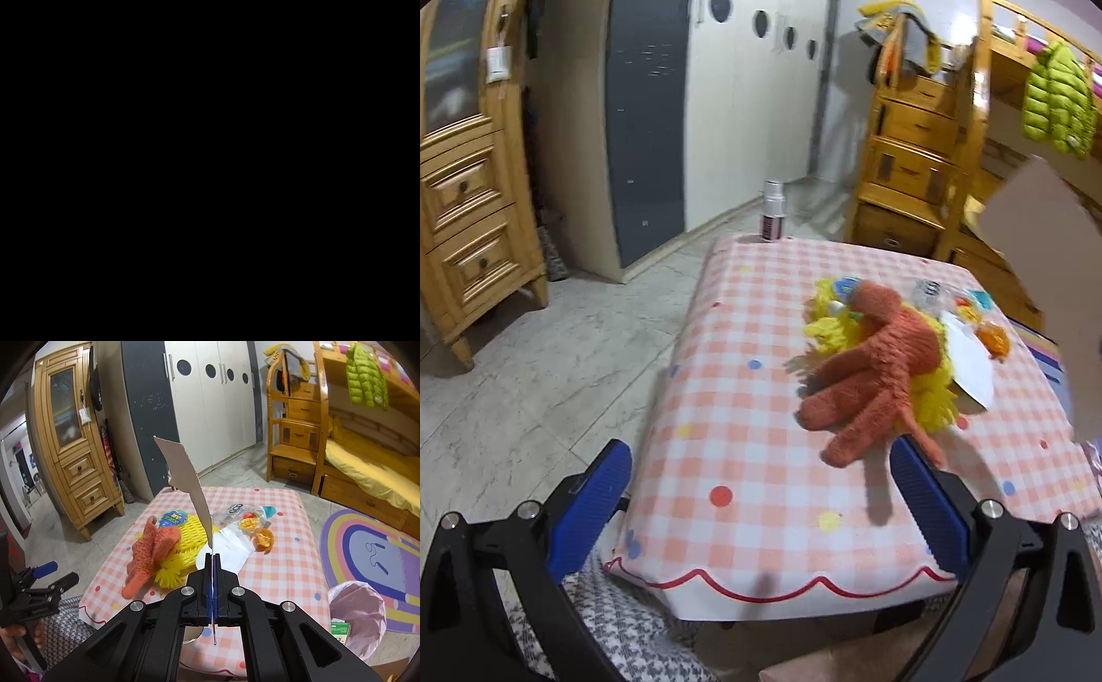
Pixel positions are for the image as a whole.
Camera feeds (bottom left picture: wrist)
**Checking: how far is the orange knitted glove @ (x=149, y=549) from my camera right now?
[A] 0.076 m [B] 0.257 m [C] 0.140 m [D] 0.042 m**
B

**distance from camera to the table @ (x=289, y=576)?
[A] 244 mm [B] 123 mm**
A

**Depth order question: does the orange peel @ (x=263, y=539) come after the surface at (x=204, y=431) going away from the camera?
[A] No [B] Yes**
A

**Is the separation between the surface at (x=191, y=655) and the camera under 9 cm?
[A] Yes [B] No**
B

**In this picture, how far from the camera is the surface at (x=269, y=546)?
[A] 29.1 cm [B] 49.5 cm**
A

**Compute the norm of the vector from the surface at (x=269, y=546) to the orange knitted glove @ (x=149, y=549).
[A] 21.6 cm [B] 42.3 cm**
A

